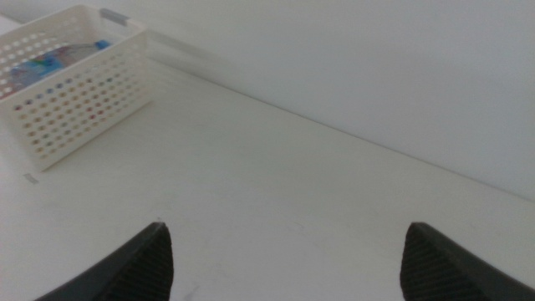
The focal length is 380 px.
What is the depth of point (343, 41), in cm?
55.0
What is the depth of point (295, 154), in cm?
61.8
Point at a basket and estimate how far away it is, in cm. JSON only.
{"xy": [79, 95], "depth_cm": 56.8}
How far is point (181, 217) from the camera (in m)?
0.518
